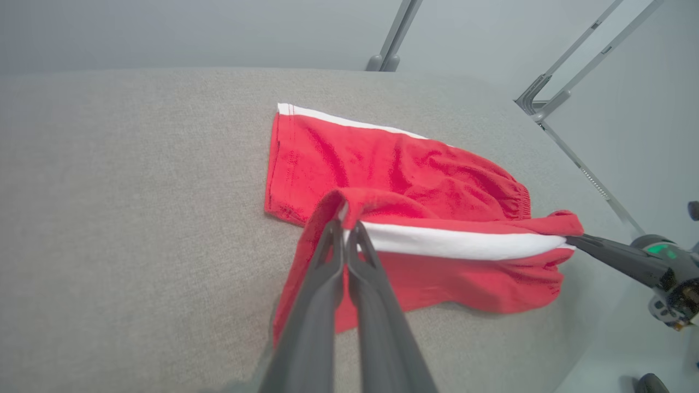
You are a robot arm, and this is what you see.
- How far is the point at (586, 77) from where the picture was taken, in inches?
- approximately 42.6 in
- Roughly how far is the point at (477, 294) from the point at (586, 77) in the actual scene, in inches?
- approximately 53.8 in
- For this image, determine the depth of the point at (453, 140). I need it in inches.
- approximately 16.4 in
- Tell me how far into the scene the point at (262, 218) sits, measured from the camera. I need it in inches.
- approximately 8.9 in
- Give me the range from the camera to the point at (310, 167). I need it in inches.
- approximately 10.5 in
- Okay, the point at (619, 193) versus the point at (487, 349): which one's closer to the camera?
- the point at (487, 349)
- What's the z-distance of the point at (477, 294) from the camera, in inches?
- approximately 9.7 in
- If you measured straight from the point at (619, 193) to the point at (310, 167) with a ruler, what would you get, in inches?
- approximately 52.1 in
